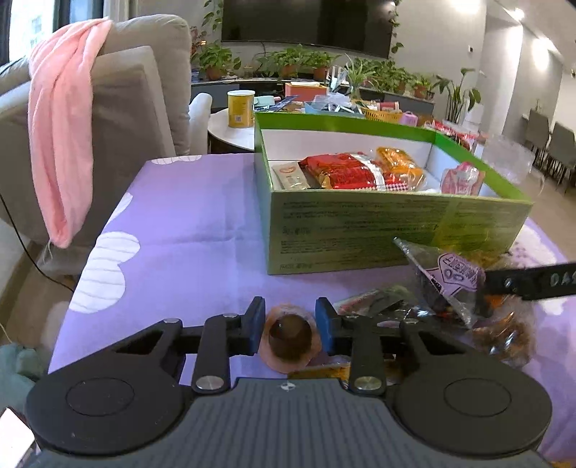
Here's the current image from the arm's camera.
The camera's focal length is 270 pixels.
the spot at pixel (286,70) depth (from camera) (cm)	193.2
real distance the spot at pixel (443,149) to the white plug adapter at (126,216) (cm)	not in the image
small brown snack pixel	(291,337)
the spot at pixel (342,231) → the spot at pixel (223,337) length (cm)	11.4
